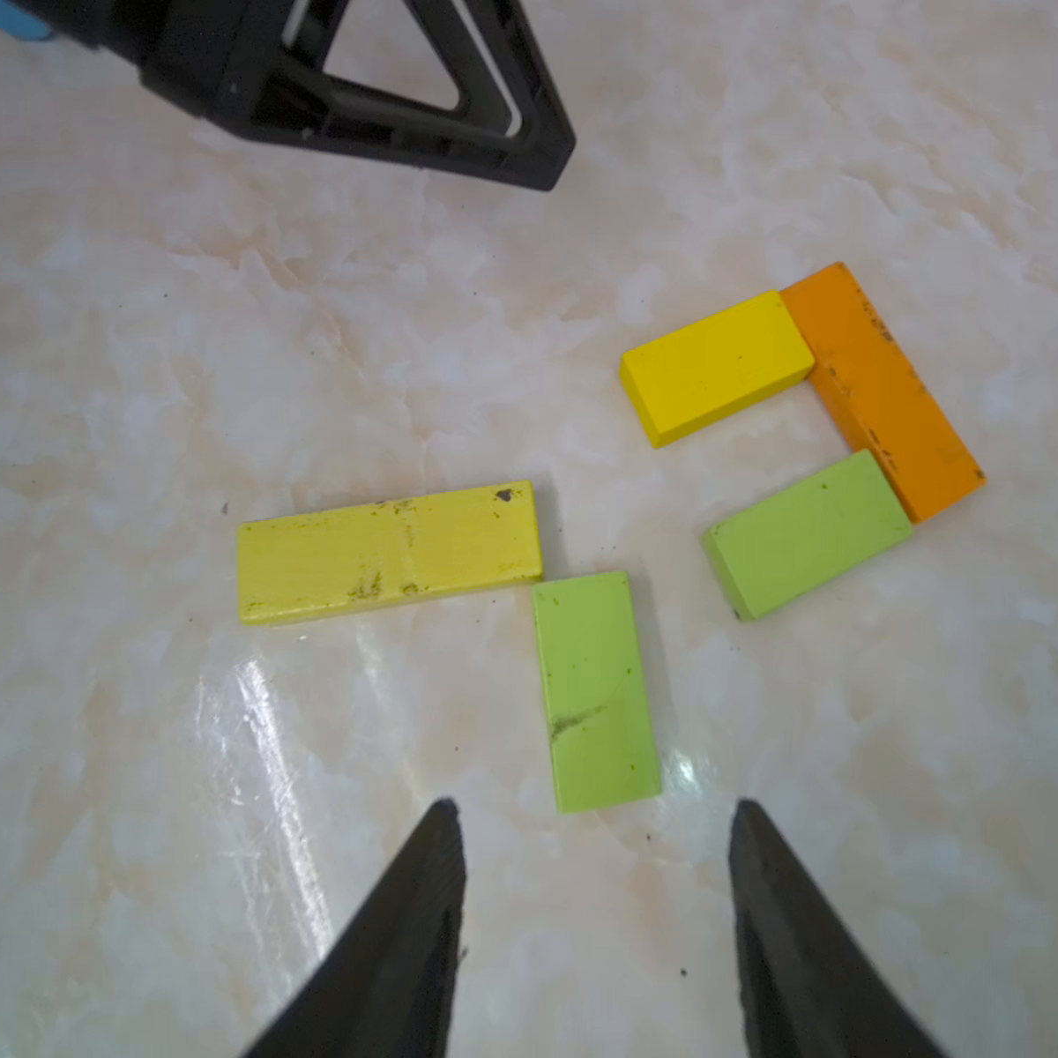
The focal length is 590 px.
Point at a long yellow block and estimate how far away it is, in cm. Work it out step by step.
Pixel: (438, 545)
Edge pixels: (238, 576), (537, 530)
Size in pixels = √((537 − 238)² + (576 − 530)²) = 303 px
Real size ≈ 8.7 cm
Depth = focal length × real size / size in pixels = 590 × 8.7 / 303 = 16.9 cm
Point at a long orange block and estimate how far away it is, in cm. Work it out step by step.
Pixel: (873, 391)
Edge pixels: (799, 282), (948, 506)
Size in pixels = √((948 − 799)² + (506 − 282)²) = 269 px
Real size ≈ 8.7 cm
Depth = focal length × real size / size in pixels = 590 × 8.7 / 269 = 19.1 cm
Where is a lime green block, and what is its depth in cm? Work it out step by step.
Pixel: (584, 611)
Edge pixels: (545, 699), (643, 684)
Size in pixels = √((643 − 545)² + (699 − 684)²) = 99 px
Real size ≈ 2.8 cm
Depth = focal length × real size / size in pixels = 590 × 2.8 / 99 = 16.7 cm
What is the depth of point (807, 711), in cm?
18.6
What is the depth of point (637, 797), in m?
0.16
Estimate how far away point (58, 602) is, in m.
0.18
